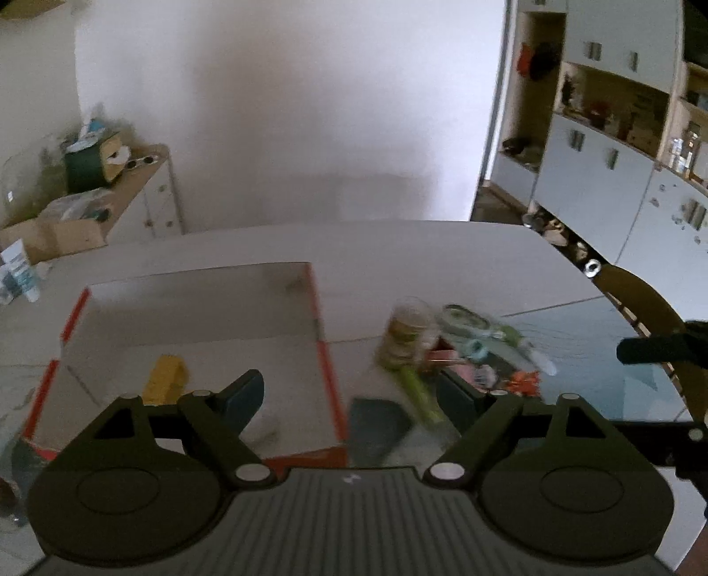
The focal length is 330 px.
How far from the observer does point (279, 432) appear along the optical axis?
29.9 centimetres

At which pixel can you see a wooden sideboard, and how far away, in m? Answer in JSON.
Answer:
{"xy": [146, 177], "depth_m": 0.790}

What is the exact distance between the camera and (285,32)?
818 mm

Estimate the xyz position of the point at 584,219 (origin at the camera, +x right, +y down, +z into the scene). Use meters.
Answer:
(1.678, -0.534, 1.907)

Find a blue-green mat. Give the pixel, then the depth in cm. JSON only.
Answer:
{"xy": [589, 355], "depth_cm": 39.5}

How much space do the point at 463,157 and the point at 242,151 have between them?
0.89 meters

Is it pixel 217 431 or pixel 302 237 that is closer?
pixel 217 431

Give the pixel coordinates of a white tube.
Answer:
(20, 275)

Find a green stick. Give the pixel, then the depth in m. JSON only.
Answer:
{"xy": [416, 390], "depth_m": 0.338}

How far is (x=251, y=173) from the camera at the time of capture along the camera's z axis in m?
1.12

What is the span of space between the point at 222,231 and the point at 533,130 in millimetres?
3085

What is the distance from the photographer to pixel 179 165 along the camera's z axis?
101.6 cm

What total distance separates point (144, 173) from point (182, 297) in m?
0.75

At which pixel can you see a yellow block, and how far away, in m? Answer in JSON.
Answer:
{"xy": [166, 377], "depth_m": 0.298}

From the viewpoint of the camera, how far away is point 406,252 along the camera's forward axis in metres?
0.56

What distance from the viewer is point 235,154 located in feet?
3.47

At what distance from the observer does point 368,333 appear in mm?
415

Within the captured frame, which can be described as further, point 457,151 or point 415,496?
point 457,151

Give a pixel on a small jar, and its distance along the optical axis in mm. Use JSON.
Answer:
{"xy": [407, 332], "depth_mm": 331}

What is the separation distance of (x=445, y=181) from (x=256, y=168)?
0.78 meters

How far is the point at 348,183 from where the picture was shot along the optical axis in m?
1.24

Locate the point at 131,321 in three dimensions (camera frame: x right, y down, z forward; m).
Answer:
(-0.265, 0.033, 0.333)

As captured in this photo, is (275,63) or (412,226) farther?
(275,63)
